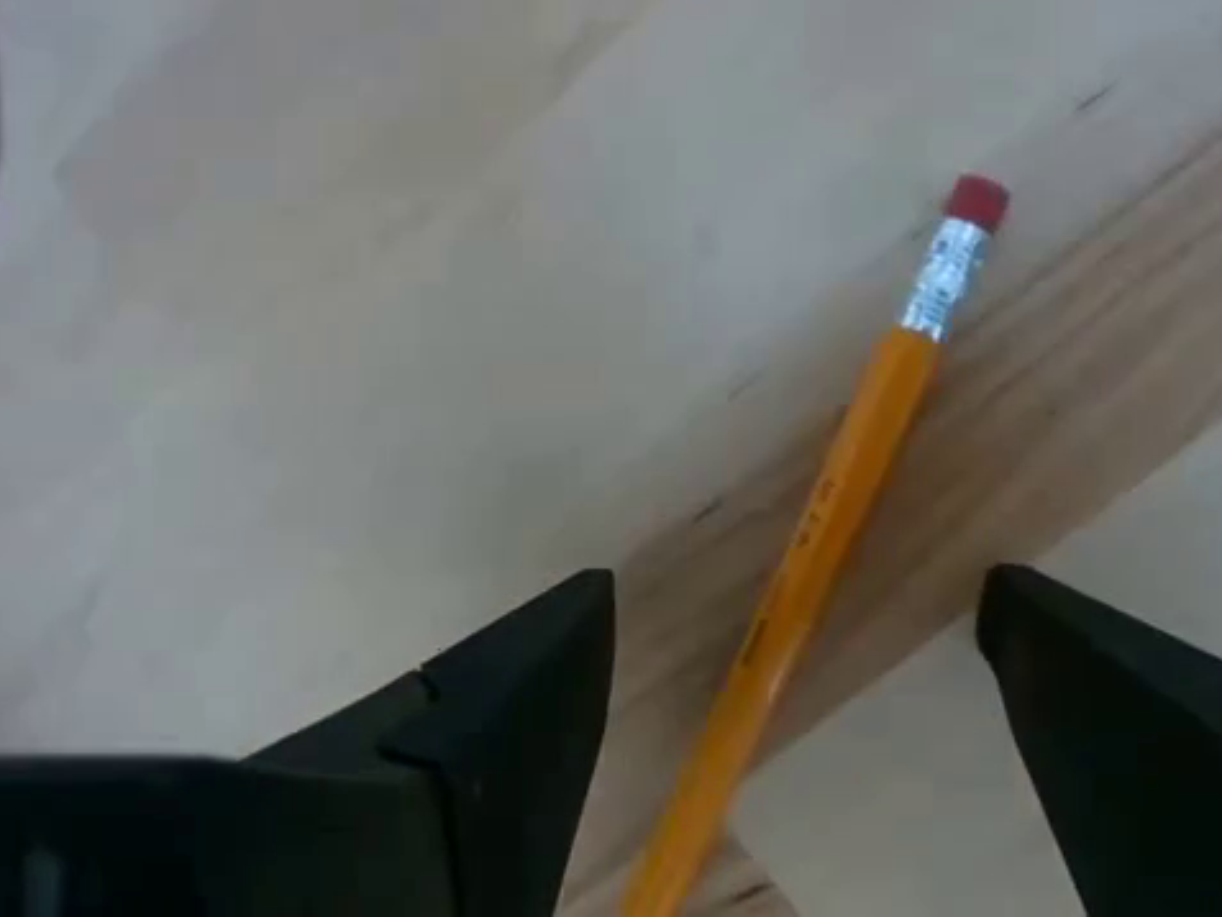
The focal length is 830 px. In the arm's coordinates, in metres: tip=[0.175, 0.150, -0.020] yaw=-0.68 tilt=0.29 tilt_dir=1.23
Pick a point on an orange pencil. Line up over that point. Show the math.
Orange pencil: pixel (841, 498)
Spot straight below the gripper: (810, 608)
Gap right in the picture ≈ 0.003 m
Gap up in the picture ≈ 0.015 m
Picture right, in the arm's axes = (cos(yaw), sin(yaw)) = (cos(-0.68), sin(-0.68)) = (0.778, -0.629)
Picture up, in the arm's axes = (-sin(yaw), cos(yaw)) = (0.629, 0.778)
Move = gap right · picture right + gap up · picture up = 0.003 · (0.778, -0.629) + 0.015 · (0.629, 0.778) = (0.012, 0.010) m
Target = tip + move = (0.175, 0.150) + (0.012, 0.010) = (0.187, 0.160) m
Length of the move = √(0.012² + 0.010²) = 0.016 m
Lined up before moving (within 0.02 m)? 0.016 < 0.02, so yes
